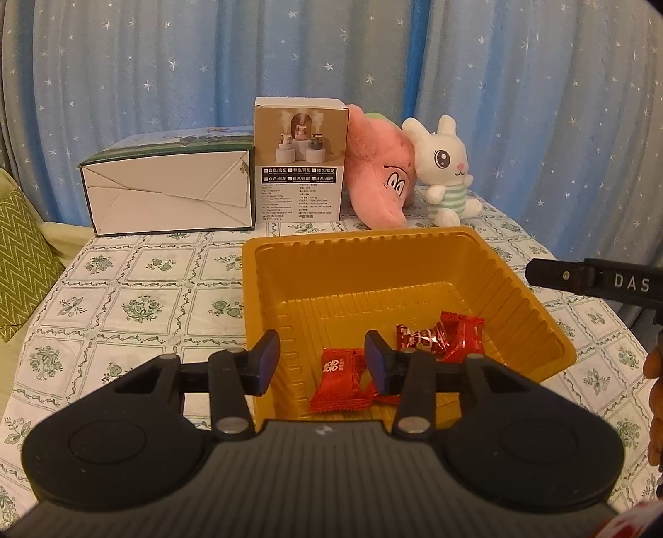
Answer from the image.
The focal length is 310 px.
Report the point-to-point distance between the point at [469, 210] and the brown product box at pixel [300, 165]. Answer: roughly 30.4 centimeters
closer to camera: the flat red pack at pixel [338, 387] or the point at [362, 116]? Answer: the flat red pack at pixel [338, 387]
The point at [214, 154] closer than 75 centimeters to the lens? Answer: yep
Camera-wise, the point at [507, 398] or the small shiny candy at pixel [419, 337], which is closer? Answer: the point at [507, 398]
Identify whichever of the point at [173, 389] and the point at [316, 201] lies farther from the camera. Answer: the point at [316, 201]
